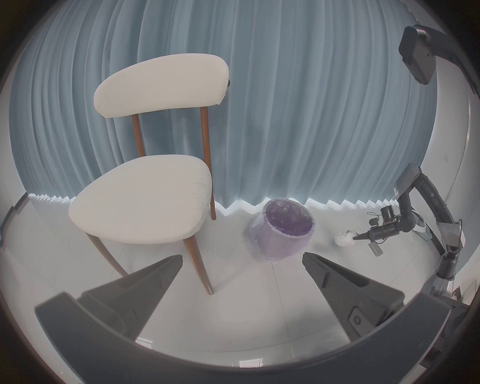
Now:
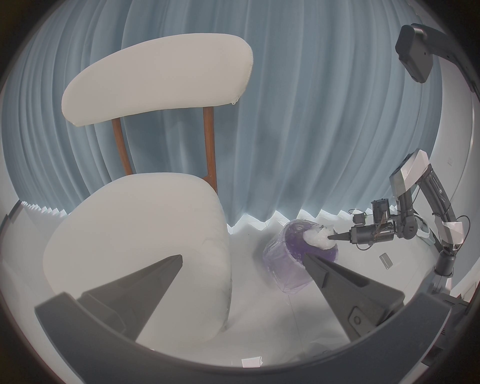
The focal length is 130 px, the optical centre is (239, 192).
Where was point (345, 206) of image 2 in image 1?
[333, 196]
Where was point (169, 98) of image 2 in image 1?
[176, 101]
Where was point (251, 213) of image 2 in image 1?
[244, 198]
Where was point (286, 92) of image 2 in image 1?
[266, 93]
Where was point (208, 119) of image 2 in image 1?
[203, 116]
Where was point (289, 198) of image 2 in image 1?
[277, 185]
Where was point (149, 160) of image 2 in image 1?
[158, 148]
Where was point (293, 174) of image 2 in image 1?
[279, 163]
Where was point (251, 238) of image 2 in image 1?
[242, 219]
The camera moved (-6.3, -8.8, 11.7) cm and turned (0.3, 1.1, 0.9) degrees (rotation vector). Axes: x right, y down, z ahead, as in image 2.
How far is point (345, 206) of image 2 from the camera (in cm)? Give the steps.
Match in image 1: (333, 196)
Lens distortion: too large to triangulate
Depth by eye: about 87.6 cm
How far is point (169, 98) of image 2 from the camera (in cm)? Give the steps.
Match in image 1: (176, 101)
Lens distortion: too large to triangulate
Depth by eye: about 22.9 cm
